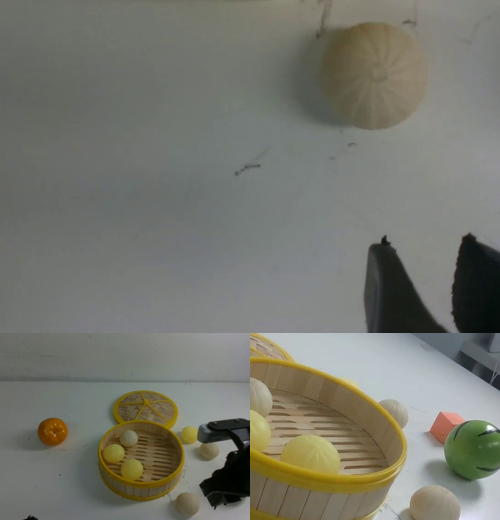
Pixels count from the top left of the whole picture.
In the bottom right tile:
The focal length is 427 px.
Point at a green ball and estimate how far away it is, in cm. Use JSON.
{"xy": [475, 449], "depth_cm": 52.0}
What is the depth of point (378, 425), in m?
0.49
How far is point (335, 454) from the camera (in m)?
0.39
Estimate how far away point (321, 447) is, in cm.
38.5
